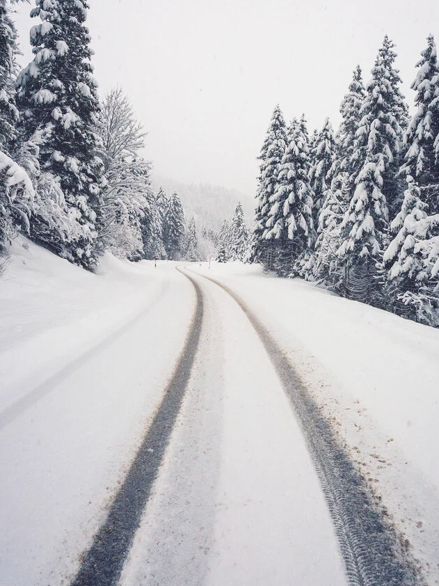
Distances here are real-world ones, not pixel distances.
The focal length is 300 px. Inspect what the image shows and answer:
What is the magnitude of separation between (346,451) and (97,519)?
2335mm

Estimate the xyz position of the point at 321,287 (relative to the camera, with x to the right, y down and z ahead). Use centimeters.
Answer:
(770, -36, 2287)

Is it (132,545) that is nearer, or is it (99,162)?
(132,545)

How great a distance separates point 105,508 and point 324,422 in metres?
2.44

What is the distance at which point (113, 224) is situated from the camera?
58.3 ft

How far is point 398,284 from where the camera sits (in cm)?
1423

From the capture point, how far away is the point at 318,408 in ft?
12.6

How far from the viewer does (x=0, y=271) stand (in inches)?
330

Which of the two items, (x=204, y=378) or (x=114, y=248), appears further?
(x=114, y=248)

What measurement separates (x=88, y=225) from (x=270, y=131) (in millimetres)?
20820

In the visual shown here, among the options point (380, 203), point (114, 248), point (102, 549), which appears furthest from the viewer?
point (114, 248)

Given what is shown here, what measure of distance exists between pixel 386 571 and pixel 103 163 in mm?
16499

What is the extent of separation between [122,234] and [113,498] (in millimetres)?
18709

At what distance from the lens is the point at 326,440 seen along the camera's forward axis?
3175 millimetres

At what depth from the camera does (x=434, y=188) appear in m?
13.8

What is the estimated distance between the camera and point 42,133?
12.0 metres

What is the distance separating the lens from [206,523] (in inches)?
85.4

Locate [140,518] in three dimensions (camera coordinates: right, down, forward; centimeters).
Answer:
(-58, 167, 220)

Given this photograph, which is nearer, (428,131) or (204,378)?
(204,378)

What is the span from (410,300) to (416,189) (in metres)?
5.29

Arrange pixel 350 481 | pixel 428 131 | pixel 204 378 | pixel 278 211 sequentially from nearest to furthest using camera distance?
pixel 350 481
pixel 204 378
pixel 428 131
pixel 278 211

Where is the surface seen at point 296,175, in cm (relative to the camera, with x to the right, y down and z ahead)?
(621, -945, 2470)

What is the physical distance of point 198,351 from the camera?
227 inches
